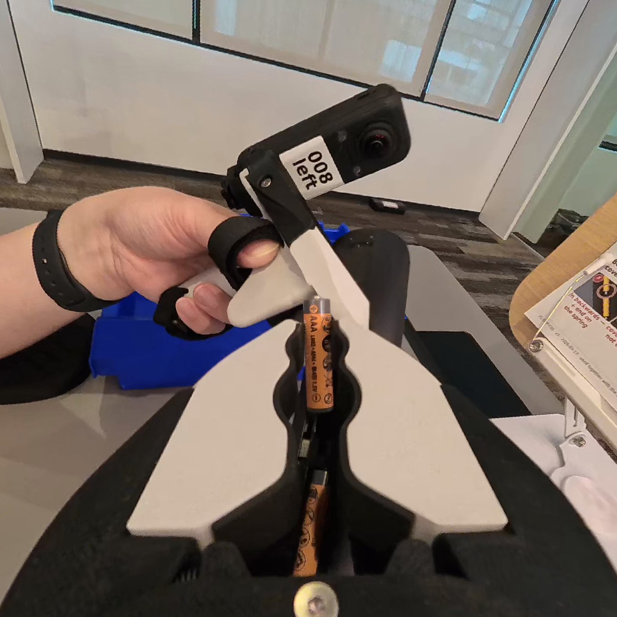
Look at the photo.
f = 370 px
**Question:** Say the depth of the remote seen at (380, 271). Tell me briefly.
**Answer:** Around 17.8cm.

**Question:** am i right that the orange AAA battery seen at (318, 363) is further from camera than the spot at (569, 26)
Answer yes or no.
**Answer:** no

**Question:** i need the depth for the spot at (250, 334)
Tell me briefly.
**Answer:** Looks like 35.0cm.

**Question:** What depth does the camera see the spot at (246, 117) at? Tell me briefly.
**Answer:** Close to 263.4cm.

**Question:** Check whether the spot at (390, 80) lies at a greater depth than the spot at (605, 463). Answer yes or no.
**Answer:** yes

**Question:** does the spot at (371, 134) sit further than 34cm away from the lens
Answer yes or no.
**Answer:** no

